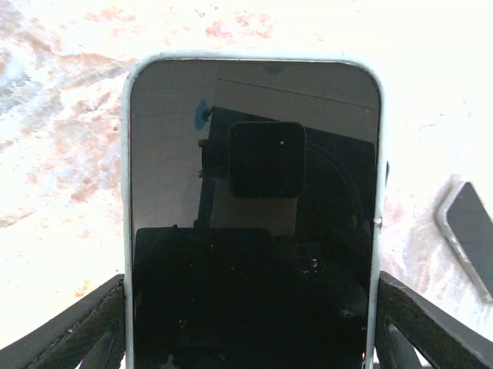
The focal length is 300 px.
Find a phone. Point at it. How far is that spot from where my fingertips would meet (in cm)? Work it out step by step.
Where the fingertips would meet: at (249, 289), depth ≈ 9.6 cm
Phone: at (255, 216), depth ≈ 8.5 cm
Ahead = object depth - fingertip depth = 8.5 - 9.6 = -1.1 cm
Right of the fingertips ≈ 0.1 cm
Down from the fingertips ≈ -2.4 cm
Total distance = √(ahead² + right² + down²) = √((-1.1)² + 0.1² + (-2.4)²) = 2.6 cm
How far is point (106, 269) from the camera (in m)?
0.20
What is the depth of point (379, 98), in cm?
8.6
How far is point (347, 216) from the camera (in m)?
0.09
